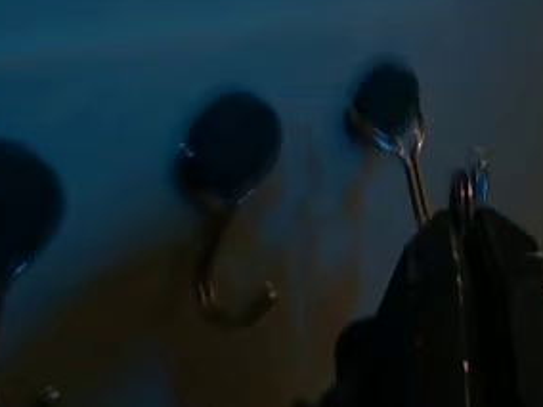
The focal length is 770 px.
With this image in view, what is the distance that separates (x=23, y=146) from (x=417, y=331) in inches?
2.15

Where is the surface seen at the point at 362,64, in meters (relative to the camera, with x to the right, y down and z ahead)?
(0.017, -0.027, 0.143)

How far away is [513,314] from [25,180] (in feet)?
0.20

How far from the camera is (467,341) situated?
0.267 ft

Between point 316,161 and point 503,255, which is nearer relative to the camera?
point 503,255

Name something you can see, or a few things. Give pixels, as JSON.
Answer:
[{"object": "hook", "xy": [389, 111]}]

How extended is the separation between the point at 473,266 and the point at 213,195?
0.158ft

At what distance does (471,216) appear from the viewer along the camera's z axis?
0.361 ft

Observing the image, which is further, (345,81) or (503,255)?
(345,81)

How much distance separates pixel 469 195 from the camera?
0.12m

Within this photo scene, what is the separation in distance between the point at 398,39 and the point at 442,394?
0.09 meters

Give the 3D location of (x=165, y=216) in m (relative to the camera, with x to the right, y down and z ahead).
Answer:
(-0.016, 0.002, 0.122)

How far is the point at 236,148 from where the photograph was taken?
0.13 meters

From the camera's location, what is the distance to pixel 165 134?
4.58 inches

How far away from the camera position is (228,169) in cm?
12.7

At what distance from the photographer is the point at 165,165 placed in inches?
4.65

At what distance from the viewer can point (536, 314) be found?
81 mm
